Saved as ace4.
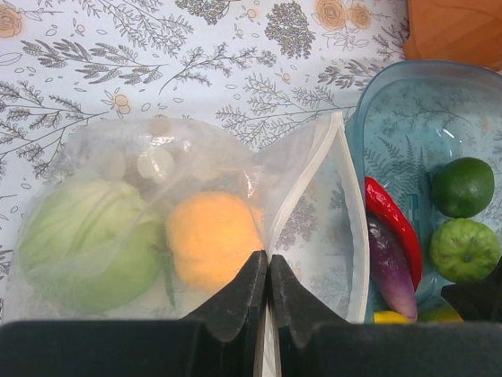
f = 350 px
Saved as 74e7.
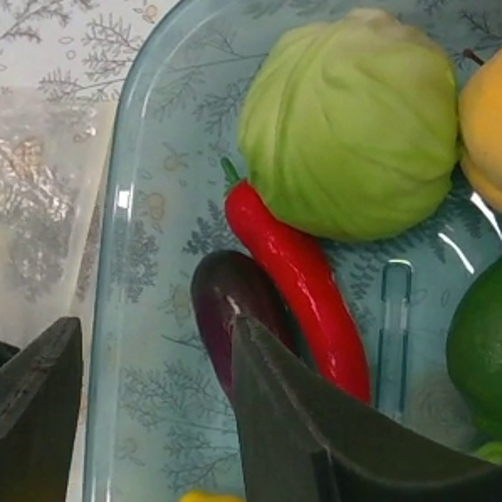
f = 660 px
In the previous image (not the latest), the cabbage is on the left.
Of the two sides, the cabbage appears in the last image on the right.
